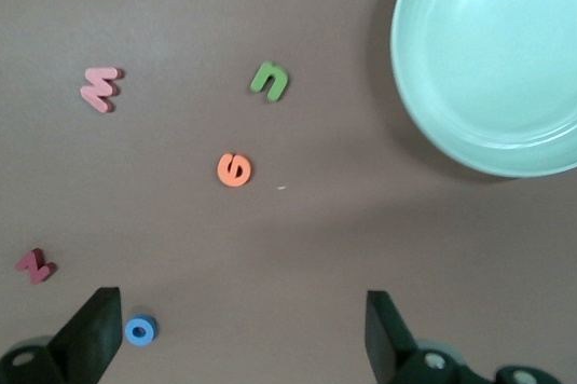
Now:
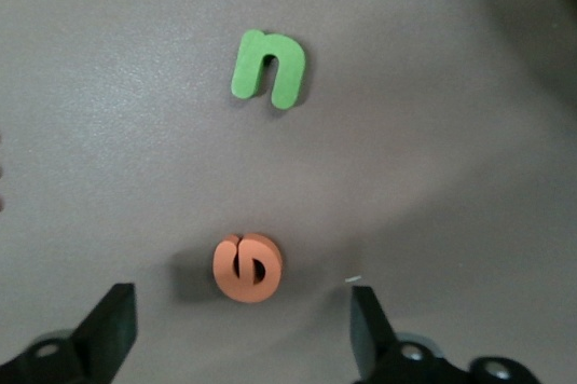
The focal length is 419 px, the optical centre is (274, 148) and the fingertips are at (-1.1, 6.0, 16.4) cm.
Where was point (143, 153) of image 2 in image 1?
[198, 102]
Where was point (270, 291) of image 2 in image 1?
[242, 182]
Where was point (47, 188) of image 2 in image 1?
[143, 106]
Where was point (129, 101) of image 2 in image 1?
[199, 76]
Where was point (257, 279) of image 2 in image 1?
[237, 175]
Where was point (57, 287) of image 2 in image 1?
[132, 157]
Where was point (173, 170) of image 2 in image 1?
[210, 114]
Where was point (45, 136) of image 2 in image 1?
[149, 80]
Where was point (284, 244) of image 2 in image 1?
[254, 162]
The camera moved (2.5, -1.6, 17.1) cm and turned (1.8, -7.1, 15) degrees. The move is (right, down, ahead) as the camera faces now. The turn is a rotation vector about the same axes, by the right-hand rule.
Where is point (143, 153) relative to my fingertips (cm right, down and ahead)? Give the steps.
Same point in image 1: (198, 102)
Lens distortion: small
Without the rotation = (198, 102) rotated by (-1.8, 7.1, -15) degrees = (243, 130)
Parallax in x = 243 - 143 = 100 px
Pixels from centre = 243 - 274 = -31 px
Depth = (focal length · move right - pixels from centre · move ahead) / parallax = (419 · 2.5 - (-31) · 17.1) / 100 = (1047.5 - (-530.1)) / 100 = 1577.6 / 100 = 15.8 cm
Right of the camera = (x - centre x) · depth / focal length = (143 - 274) · 15.8 / 419 = -4.9 cm
Down from the camera = (y - centre y) · depth / focal length = (153 - 148) · 15.8 / 419 = 0.2 cm
Offset = (right, down, depth) - fingertips = (-4.9, 0.2, 15.8) - (-1.1, 6.0, 16.4) = (-3.8, -5.8, -0.6) cm
Between the fingers? no
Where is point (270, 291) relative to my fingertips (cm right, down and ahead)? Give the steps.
Same point in image 1: (242, 182)
Lens distortion: small
Without the rotation = (242, 182) rotated by (-1.8, 7.1, -15) degrees = (305, 196)
Parallax in y = 196 - 291 = -95 px
Pixels from centre = 196 - 148 = 48 px
Depth = (focal length · move down - pixels from centre · move ahead) / parallax = (419 · (-1.6) - 48 · 17.1) / (-95) = (-670.4 - 820.8) / (-95) = -1491.2 / (-95) = 15.7 cm
Right of the camera = (x - centre x) · depth / focal length = (270 - 274) · 15.7 / 419 = -0.1 cm
Down from the camera = (y - centre y) · depth / focal length = (291 - 148) · 15.7 / 419 = 5.4 cm
Offset = (right, down, depth) - fingertips = (-0.1, 5.4, 15.7) - (-1.1, 6.0, 16.4) = (1.0, -0.6, -0.7) cm
Between the fingers? yes
